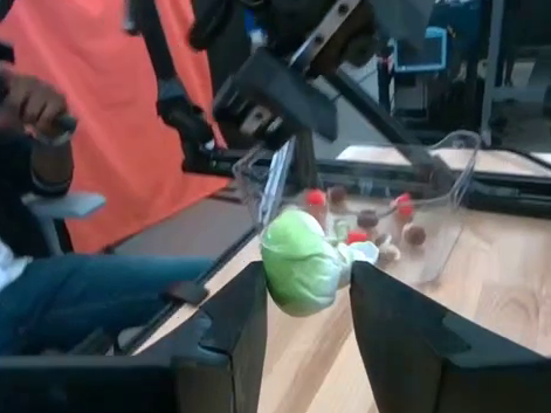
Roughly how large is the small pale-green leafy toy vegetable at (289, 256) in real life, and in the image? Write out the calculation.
Real span ≈ 2.5 cm
Endpoints: (264, 233), (334, 296)
Span in pixels = √((334 − 264)² + (296 − 233)²) = 94 px
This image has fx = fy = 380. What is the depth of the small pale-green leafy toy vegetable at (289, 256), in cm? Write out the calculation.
Distance from the camera = focal length × real span / span in pixels = 380 × 2.5 / 94 = 10.1 cm
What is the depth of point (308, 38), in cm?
22.5
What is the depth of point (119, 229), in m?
2.213
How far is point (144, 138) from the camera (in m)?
2.195
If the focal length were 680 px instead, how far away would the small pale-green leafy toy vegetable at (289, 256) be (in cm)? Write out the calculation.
Distance from the camera = focal length × real span / span in pixels = 680 × 2.5 / 94 = 18.1 cm
